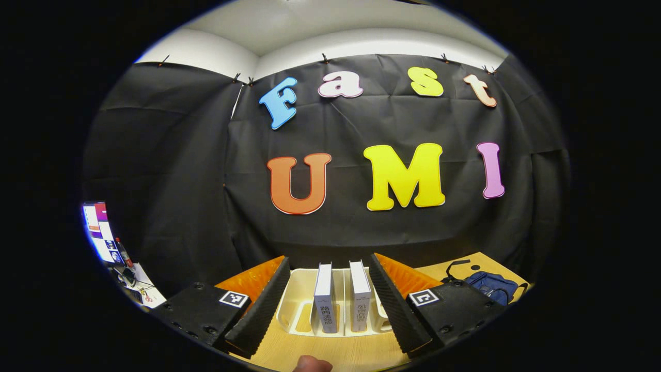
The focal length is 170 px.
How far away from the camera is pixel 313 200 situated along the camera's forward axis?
0.612 meters

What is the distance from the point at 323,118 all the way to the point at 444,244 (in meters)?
0.800

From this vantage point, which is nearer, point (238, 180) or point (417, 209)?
point (417, 209)

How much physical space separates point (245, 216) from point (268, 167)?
0.907 ft

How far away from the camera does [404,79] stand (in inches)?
21.43

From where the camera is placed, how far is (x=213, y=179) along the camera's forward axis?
64.0 cm

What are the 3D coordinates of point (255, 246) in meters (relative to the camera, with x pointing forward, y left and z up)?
(0.679, 0.352, -0.316)

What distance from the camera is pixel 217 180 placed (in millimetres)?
659

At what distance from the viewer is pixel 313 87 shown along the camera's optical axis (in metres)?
0.664

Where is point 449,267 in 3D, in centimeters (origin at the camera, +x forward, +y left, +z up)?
(48.7, -52.0, -39.3)

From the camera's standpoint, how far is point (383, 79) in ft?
1.895

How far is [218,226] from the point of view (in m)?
0.628

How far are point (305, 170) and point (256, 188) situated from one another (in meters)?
0.244

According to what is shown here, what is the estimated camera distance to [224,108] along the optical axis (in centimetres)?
68.4

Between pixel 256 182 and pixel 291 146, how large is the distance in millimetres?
233

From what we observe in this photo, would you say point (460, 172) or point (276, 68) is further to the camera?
point (276, 68)

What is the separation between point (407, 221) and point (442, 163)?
296mm

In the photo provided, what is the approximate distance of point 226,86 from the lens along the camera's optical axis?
668mm

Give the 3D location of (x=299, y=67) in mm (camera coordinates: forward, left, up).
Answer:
(695, 178, 794)

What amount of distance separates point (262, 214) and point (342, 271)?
0.440 m

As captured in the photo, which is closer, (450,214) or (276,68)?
(450,214)
